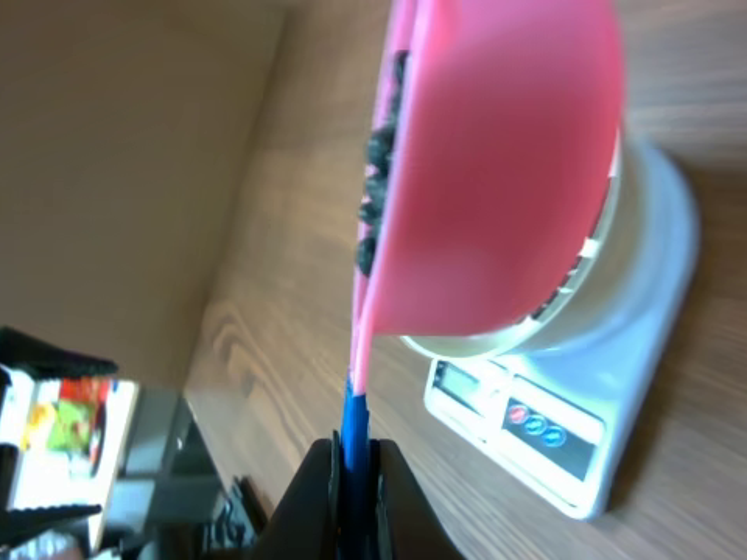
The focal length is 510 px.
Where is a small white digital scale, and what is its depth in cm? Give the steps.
Location: (540, 405)
Edges: (497, 463), (693, 204)
Span in pixels = √((693 - 497)² + (463 - 204)²) = 325 px
Real span ≈ 19.3 cm
Depth = focal length × real span / span in pixels = 510 × 19.3 / 325 = 30.3 cm
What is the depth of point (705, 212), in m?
0.270
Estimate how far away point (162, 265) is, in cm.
95.7
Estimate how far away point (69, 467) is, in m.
2.366
